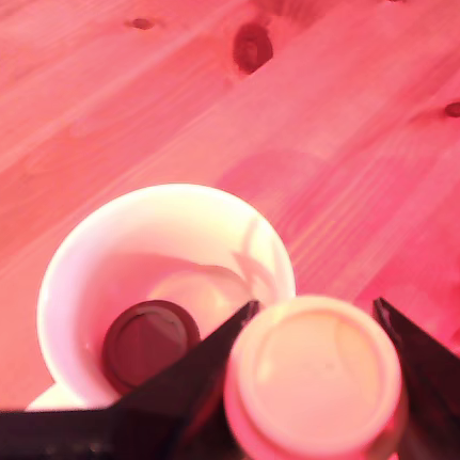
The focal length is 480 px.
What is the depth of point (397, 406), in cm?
8.6
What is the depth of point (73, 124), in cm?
27.6
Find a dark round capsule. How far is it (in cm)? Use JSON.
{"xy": [148, 342], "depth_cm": 18.1}
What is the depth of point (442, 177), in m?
0.274
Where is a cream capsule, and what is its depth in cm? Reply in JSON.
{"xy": [315, 380], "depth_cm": 8.4}
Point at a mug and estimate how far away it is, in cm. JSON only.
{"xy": [79, 268], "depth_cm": 16.6}
